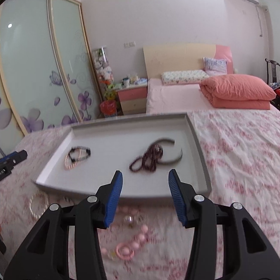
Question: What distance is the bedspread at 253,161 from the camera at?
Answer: It's about 17.8 cm away.

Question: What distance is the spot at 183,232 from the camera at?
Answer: It's about 12.9 cm away.

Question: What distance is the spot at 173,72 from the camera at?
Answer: It's about 172.4 cm away.

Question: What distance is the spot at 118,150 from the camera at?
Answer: It's about 27.8 cm away.

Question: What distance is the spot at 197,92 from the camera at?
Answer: It's about 127.2 cm away.

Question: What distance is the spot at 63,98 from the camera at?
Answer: It's about 130.5 cm away.

